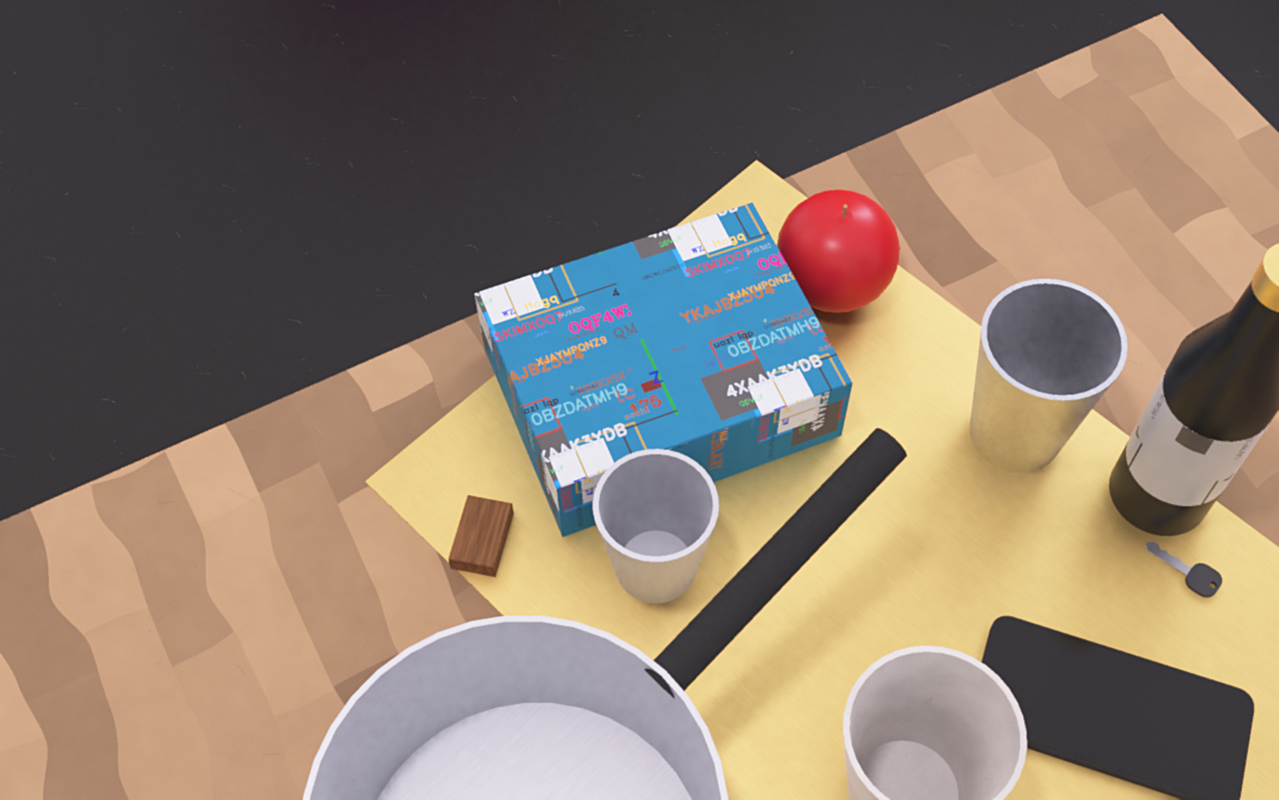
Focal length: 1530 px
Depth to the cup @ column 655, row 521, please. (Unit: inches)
35.6 inches

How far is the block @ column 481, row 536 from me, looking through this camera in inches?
35.4 inches

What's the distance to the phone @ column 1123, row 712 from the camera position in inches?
33.4 inches

